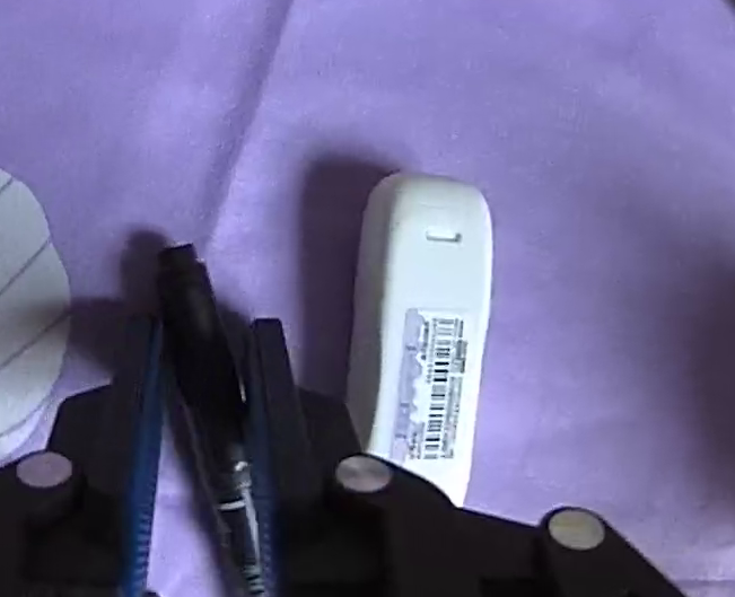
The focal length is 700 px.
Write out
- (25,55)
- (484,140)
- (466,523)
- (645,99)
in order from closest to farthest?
(466,523) < (25,55) < (484,140) < (645,99)

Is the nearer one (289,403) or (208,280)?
(289,403)

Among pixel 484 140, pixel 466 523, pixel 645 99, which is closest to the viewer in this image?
pixel 466 523

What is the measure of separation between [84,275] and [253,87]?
1.99 inches

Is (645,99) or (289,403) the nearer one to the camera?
(289,403)

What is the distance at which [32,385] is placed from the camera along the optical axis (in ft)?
0.380

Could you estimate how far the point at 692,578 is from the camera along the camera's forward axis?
0.574 feet

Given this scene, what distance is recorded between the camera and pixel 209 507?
0.128 meters

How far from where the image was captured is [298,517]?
0.080 m

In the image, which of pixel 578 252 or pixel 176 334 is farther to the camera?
pixel 578 252

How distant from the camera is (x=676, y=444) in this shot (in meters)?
0.171

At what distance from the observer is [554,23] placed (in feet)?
0.532

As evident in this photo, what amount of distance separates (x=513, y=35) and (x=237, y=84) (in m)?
0.070

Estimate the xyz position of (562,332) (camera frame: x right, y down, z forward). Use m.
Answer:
(0.046, 0.009, 0.158)

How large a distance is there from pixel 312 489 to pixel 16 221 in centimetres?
7.5

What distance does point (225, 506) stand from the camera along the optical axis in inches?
4.96

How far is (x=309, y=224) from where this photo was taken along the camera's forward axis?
13.6 cm

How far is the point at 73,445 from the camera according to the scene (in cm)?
8.7

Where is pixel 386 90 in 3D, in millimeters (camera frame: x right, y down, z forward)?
(5, -44, 144)

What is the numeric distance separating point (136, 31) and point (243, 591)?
0.379 feet

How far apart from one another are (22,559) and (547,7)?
0.163 metres

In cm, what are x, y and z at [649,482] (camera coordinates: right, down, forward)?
(7.5, 5.0, 16.8)

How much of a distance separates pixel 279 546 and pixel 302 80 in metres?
0.096
